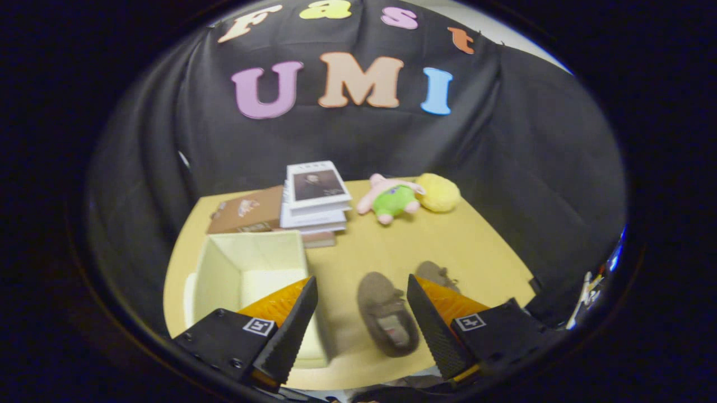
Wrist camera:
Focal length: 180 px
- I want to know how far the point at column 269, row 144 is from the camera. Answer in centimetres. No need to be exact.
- approximately 71 cm
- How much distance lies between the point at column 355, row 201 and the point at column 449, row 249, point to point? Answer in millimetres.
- approximately 378 mm
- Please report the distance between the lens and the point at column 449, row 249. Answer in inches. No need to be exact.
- approximately 19 in
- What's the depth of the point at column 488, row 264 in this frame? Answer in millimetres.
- approximately 431 mm
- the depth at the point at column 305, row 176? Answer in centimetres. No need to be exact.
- approximately 59 cm
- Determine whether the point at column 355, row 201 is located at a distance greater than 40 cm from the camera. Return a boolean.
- true
